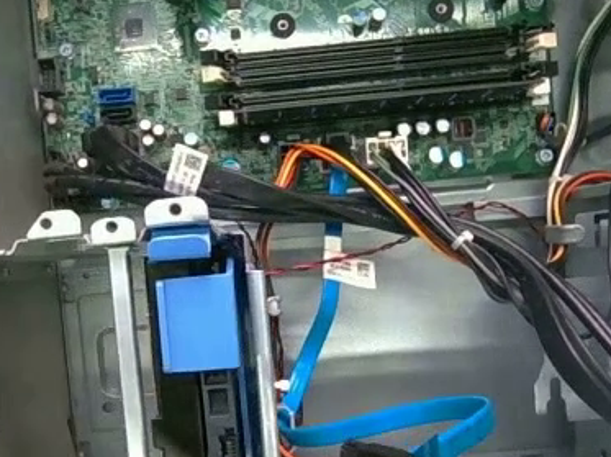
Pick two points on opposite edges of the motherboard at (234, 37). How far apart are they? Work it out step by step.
Real span ≈ 24.4 cm
Endpoints: (35, 37), (552, 37)
Span in the image = 552 − 35 = 517 px
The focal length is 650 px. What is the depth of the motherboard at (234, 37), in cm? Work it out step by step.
Depth = focal length × real span ÷ span in the image = 650 × 24.4 ÷ 517 = 30.7 cm
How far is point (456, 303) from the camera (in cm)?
33.6
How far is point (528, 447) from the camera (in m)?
0.337
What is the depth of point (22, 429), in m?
0.259
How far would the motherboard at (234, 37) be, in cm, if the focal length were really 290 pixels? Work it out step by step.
Depth = focal length × real span ÷ span in the image = 290 × 24.4 ÷ 517 = 13.7 cm
